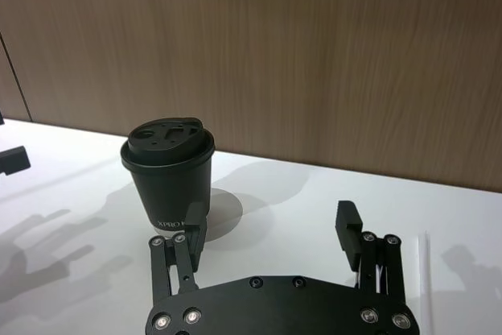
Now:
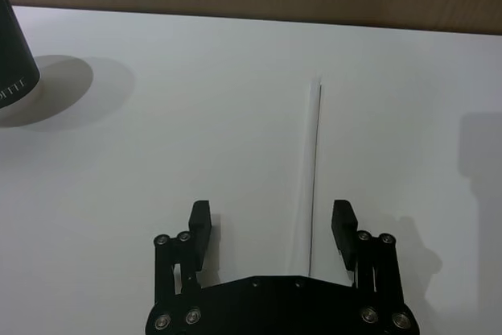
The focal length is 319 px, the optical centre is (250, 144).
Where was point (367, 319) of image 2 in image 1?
on the gripper
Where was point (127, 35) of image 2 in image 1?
[263, 177]
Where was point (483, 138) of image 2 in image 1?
out of view
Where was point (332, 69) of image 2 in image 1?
[435, 223]
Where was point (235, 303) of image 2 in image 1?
on the gripper
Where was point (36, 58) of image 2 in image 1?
hidden
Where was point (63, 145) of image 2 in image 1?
[228, 263]
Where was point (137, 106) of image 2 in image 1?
[278, 238]
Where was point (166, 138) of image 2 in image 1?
[304, 269]
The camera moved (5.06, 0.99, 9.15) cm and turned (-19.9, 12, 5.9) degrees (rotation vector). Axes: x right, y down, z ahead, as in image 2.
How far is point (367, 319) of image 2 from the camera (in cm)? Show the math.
Same point in image 1: it moves with the camera, so can't triangulate
Estimated depth ≈ 9.9 cm
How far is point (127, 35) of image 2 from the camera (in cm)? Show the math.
Same point in image 1: (263, 177)
Lens distortion: small
With the camera's turn undone = (263, 177) rotated by (19.9, -12, -5.9) degrees = (192, 66)
Parallax in x = 192 - 127 = 65 px
Pixels from centre = 192 - 250 = -58 px
Depth = (focal length * move right - pixels from centre * move ahead) / parallax = (319 * 5.06 - (-58) * 9.15) / 65 = (1614.14 - (-530.7)) / 65 = 2144.84 / 65 = 33.0 cm
